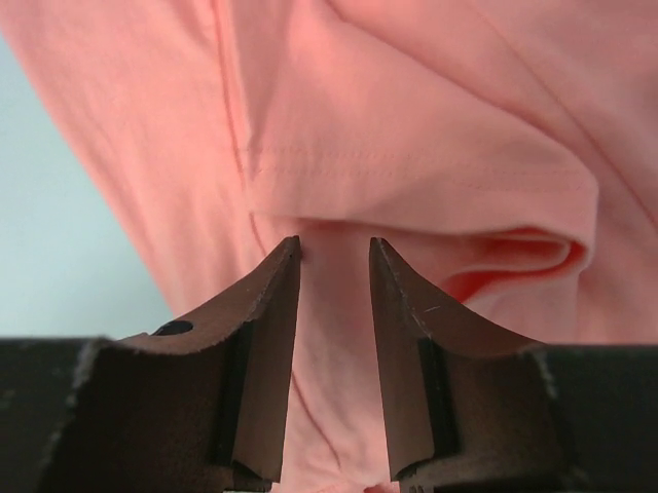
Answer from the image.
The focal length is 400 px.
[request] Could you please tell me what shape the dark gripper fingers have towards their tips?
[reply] They taper, becoming narrower towards their tips.
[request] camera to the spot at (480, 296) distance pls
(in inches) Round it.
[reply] 6
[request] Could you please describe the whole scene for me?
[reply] A piece of soft, salmon-pink fabric with folds and stitched seams fills most of the view, lying on a pale grey-blue surface. Two dark gripper fingers reach in from the bottom of the photo, in front of the fabric.
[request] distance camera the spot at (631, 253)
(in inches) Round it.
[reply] 6
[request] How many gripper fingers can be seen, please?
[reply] Two gripper fingers can be seen.
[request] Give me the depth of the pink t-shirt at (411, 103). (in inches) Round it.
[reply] 6
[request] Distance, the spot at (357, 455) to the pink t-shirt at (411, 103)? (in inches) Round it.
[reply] 6
